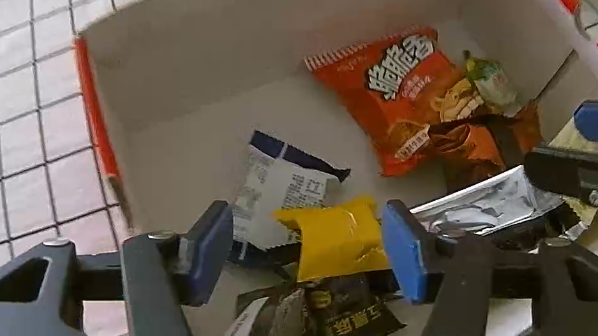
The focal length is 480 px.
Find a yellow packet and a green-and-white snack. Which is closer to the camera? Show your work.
Yellow packet: at (339, 241), depth ≈ 22.3 cm
Green-and-white snack: at (492, 81), depth ≈ 33.1 cm
Comparison: 22.3 < 33.1
Closer: yellow packet
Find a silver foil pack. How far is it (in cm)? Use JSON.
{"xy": [485, 206], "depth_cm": 22.7}
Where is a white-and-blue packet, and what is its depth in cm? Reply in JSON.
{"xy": [281, 183], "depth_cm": 27.8}
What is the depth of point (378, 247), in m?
0.22
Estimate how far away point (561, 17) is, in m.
0.27
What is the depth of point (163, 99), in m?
0.29
